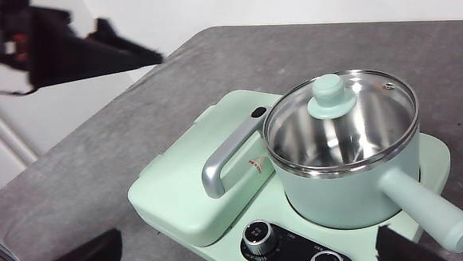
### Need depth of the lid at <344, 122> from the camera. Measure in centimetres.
36.0 centimetres

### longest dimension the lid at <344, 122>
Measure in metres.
0.153 metres

